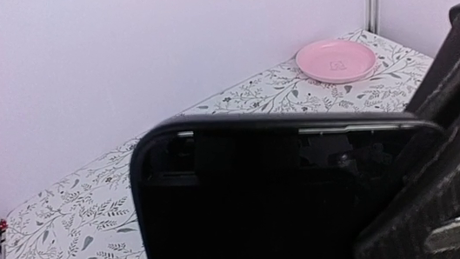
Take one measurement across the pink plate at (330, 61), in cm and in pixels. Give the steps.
Actual size ≈ 19.3 cm
Edge pixels: (296, 61), (375, 61)
Size in the image = 375 − 296 = 79 px
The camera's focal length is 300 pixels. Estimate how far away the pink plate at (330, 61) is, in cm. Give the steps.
Distance from the camera = focal length × actual size ÷ size in the image = 300 × 19.3 ÷ 79 = 73.3 cm
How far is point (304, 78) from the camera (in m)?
0.688
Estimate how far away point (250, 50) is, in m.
0.688
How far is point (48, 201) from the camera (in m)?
0.506
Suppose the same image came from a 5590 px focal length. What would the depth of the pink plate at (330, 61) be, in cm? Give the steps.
Distance from the camera = focal length × actual size ÷ size in the image = 5590 × 19.3 ÷ 79 = 1365.7 cm
